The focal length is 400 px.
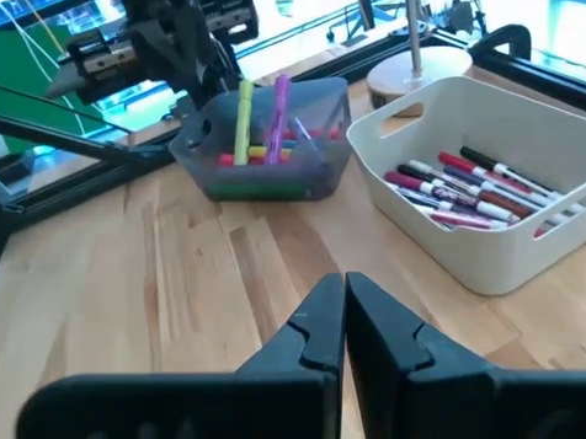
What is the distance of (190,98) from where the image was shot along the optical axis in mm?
590

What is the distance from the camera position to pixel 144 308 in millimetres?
405

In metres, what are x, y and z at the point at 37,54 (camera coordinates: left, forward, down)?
(1.775, 2.826, -1.147)

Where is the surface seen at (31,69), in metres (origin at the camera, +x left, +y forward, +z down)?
(1.825, 2.838, -1.048)

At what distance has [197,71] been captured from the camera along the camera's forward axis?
364 millimetres

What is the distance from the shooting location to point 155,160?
0.61 meters

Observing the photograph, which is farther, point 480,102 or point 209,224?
point 209,224

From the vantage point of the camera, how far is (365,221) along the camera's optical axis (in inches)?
15.66

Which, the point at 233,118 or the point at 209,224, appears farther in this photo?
the point at 233,118

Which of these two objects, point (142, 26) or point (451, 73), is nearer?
point (142, 26)

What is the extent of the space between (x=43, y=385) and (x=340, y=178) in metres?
0.36

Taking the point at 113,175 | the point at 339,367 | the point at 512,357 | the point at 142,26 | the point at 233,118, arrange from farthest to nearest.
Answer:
1. the point at 113,175
2. the point at 233,118
3. the point at 142,26
4. the point at 512,357
5. the point at 339,367

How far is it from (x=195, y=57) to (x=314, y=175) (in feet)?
0.53

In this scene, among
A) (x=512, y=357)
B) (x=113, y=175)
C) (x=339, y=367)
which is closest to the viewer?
(x=339, y=367)

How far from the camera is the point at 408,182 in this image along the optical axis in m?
0.40

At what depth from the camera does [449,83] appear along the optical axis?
0.39 meters

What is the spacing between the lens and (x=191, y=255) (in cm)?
44.4

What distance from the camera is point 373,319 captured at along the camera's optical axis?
76 mm

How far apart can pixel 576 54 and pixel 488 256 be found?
2.54 metres

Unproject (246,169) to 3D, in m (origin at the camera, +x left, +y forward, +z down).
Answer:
(0.050, 0.441, -0.055)

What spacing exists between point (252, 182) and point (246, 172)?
0.045 feet

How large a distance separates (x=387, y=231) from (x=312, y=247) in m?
0.07

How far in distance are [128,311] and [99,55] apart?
0.817 feet
